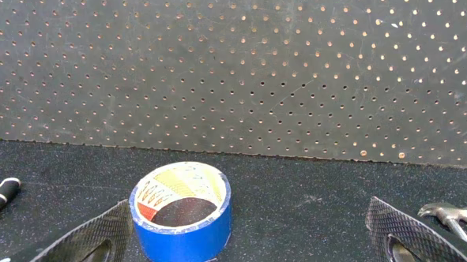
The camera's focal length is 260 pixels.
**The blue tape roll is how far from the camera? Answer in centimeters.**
Approx. 20.9 cm

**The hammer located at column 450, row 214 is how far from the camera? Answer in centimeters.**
Approx. 26.7 cm

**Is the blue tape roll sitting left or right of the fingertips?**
Left

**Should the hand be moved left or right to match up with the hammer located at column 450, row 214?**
Right

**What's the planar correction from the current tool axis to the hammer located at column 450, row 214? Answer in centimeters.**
Right 20.7 cm, then down 13.7 cm

